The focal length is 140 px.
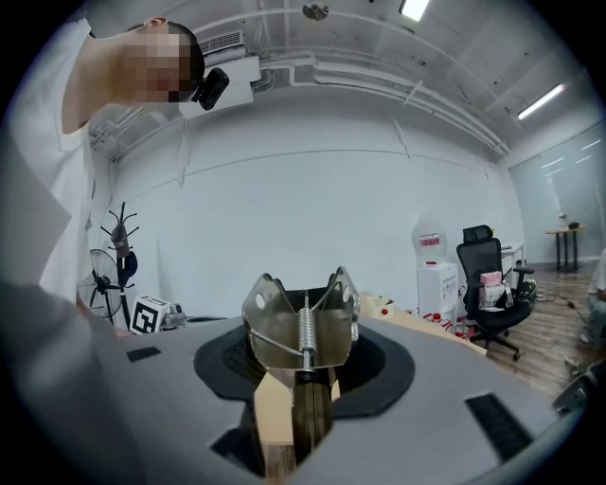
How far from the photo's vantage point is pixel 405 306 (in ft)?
3.94

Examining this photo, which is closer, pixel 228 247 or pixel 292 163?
pixel 228 247

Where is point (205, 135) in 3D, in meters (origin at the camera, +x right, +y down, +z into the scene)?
(-1.201, -1.291, 1.300)

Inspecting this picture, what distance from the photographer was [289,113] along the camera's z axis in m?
1.37

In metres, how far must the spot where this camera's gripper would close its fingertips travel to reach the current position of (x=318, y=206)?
1.22

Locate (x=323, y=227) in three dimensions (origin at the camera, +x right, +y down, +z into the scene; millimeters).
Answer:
(165, -123, 1244)

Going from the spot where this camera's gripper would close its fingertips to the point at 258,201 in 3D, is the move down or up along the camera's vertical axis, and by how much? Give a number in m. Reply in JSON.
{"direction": "up", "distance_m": 0.421}

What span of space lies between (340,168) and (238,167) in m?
1.03

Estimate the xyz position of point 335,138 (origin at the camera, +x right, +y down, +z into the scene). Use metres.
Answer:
(0.341, -1.131, 1.355)

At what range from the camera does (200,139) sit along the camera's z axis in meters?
1.29

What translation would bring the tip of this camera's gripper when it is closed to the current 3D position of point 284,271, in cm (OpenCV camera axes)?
(-16.3, 19.8, 108.3)

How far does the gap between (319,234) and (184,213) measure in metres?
1.38

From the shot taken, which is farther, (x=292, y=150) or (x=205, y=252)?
(x=292, y=150)

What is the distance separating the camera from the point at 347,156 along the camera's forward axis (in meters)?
1.33

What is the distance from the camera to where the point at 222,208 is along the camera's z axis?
1221 mm

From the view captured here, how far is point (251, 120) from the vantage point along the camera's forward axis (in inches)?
52.79

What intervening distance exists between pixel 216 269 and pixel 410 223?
1959 mm

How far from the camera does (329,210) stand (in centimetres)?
126.2

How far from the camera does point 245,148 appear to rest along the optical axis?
1.29 m

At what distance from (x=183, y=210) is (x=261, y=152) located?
3.332 feet

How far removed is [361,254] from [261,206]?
990 mm

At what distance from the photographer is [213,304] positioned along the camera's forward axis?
3.690 feet

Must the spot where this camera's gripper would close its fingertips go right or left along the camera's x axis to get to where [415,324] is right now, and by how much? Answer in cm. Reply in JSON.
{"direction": "right", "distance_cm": 51.9}

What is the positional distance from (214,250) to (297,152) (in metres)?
1.24
